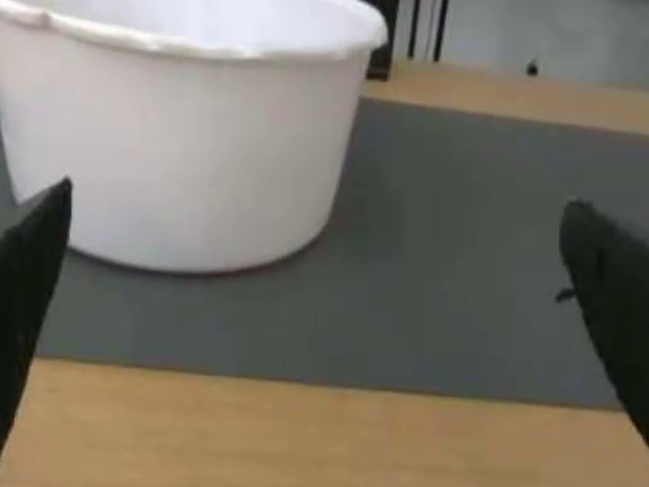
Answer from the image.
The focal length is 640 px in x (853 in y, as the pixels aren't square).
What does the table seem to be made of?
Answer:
The table seems to be made of light wood or a wood-look material.
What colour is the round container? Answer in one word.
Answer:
White
Is the spot at 96,8 further back in the scene than the spot at 429,403?
Answer:
Yes
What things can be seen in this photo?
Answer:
A white tub, a dark grey mat, a light wooden table and two black gripper fingers are in view.
Depth to the dark mat seen at 449,258, please. Measure in mm. Just the number.
Answer:
371
depth of the spot at 18,142
Measure in mm. Just the number.
Answer:
290
Of the spot at 172,266 and the spot at 592,7, which one is farther from the camera?
Answer:
spot at 592,7
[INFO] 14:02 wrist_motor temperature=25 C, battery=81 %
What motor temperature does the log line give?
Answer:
25 C
